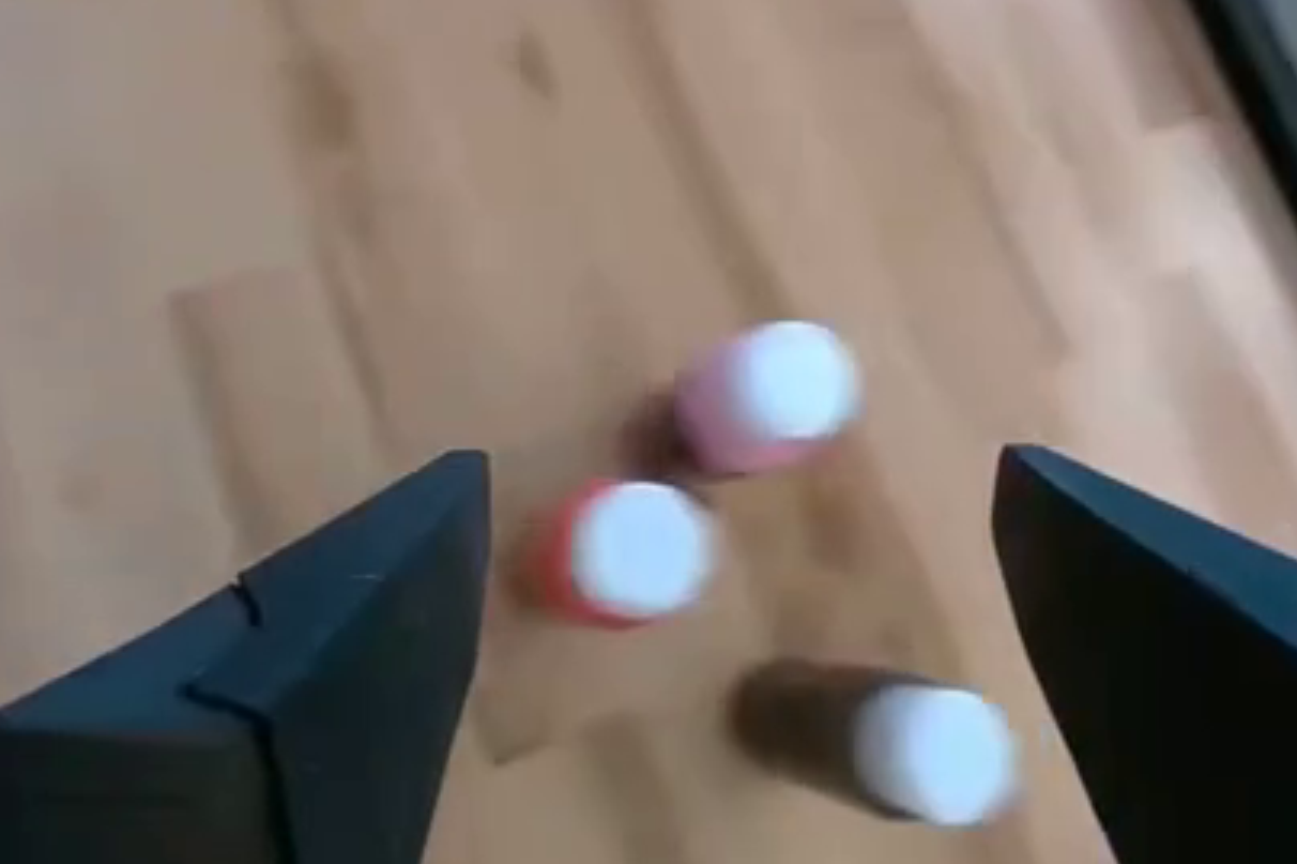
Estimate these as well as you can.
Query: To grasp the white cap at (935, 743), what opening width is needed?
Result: The width of the white cap at (935, 743) is 35 millimetres.
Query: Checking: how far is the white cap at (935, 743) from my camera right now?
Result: The camera's distance to the white cap at (935, 743) comes out to 218 millimetres.
